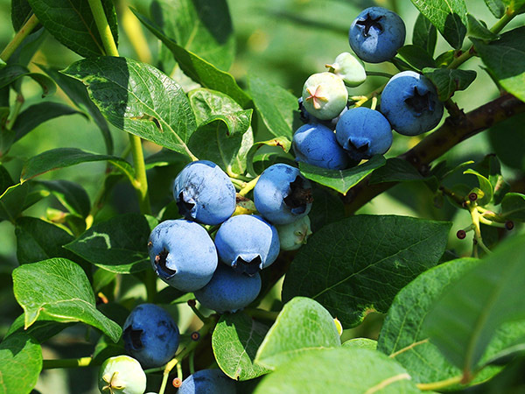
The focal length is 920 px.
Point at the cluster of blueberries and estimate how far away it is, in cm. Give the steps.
Position in the image: (357, 121)
Edge pixels: (317, 165), (404, 26)
Apparent size = √((404 - 317)² + (165 - 26)²) = 164 px
Real size ≈ 3.7 cm
Distance = focal length × real size / apparent size = 920 × 3.7 / 164 = 20.8 cm
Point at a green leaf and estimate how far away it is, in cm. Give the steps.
Position in the image: (363, 263)
Edge pixels: (283, 292), (449, 229)
Apparent size = √((449 - 283)² + (292 - 229)²) = 178 px
Real size ≈ 4.0 cm
Distance = focal length × real size / apparent size = 920 × 4.0 / 178 = 20.7 cm
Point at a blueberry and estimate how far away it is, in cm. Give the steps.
Position in the image: (183, 254)
Edge pixels: (160, 223), (205, 284)
Apparent size = √((205 - 160)² + (284 - 223)²) = 76 px
Real size ≈ 1.6 cm
Distance = focal length × real size / apparent size = 920 × 1.6 / 76 = 19.4 cm
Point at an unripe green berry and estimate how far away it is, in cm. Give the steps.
Position in the image: (325, 95)
Edge pixels: (319, 73), (330, 118)
Apparent size = √((330 - 319)² + (118 - 73)²) = 46 px
Real size ≈ 1.1 cm
Distance = focal length × real size / apparent size = 920 × 1.1 / 46 = 22.0 cm
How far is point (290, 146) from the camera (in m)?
0.22
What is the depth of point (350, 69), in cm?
21.8
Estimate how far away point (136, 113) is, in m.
0.21
